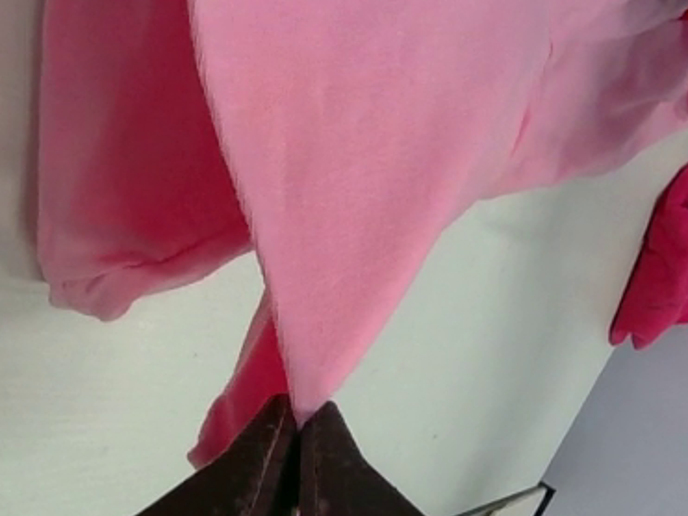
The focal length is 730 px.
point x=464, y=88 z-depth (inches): 8.7
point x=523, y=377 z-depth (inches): 23.4
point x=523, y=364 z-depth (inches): 22.8
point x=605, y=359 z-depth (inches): 31.3
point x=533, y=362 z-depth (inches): 23.5
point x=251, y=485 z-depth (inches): 3.6
